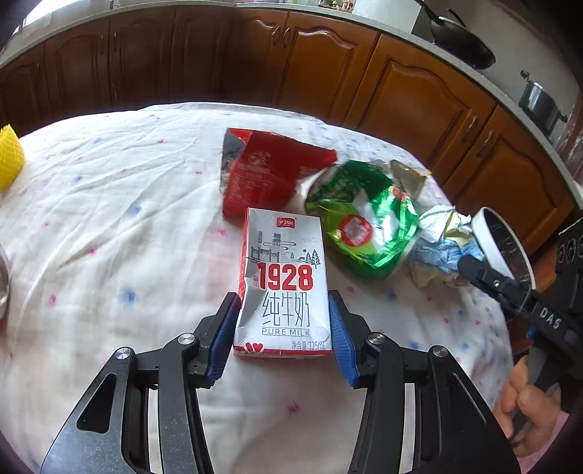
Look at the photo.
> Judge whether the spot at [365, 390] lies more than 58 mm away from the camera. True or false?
true
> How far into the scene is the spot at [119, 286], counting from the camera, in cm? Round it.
approximately 11 cm
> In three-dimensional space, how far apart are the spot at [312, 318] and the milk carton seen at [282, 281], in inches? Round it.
approximately 1 in
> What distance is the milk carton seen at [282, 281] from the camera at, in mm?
approximately 109 mm
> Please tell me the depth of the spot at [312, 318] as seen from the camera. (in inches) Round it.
approximately 4 in
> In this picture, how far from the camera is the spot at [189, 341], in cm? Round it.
approximately 7 cm
